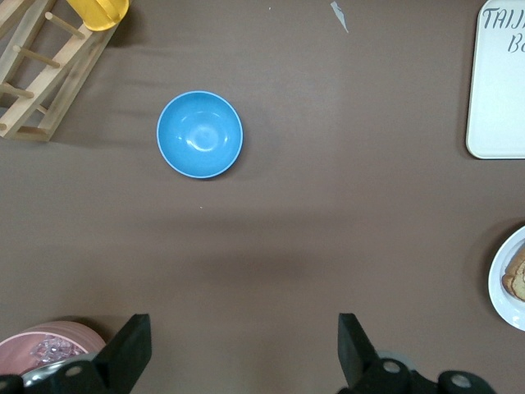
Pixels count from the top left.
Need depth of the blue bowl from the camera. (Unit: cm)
53.0

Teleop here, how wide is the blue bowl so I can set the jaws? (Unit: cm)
13.4

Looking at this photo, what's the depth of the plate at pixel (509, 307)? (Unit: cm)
58.3

